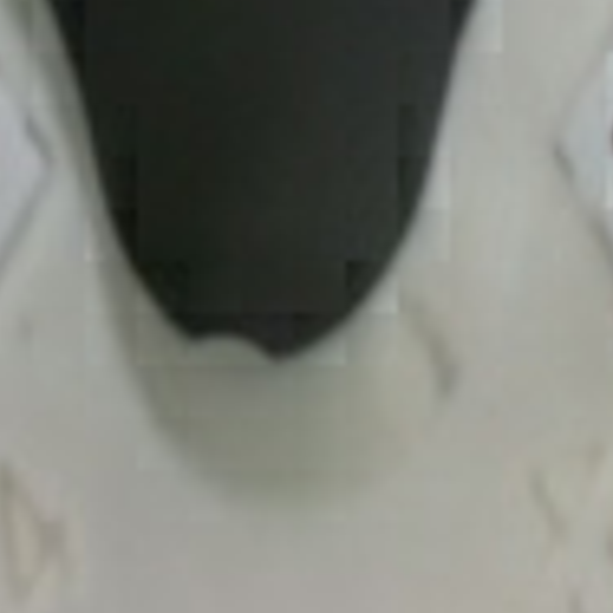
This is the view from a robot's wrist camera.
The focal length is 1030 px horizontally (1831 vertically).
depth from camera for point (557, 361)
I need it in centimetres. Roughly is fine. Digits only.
7

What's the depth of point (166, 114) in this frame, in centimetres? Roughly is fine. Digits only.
15

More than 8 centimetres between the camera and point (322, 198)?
Yes

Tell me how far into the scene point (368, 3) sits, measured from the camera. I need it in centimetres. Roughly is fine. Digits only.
16

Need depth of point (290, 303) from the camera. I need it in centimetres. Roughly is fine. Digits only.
16

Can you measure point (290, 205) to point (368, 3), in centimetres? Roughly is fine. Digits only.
2

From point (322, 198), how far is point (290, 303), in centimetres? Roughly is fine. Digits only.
1

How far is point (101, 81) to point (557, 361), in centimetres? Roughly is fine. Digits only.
10

